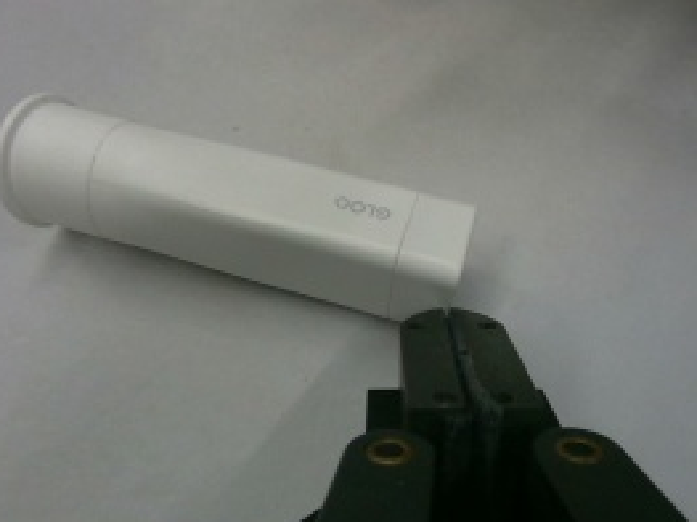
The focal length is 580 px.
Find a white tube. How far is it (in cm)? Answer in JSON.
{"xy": [237, 221], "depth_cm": 10.3}
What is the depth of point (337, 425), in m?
0.11
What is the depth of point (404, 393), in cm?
8.1
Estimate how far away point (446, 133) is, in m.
0.14
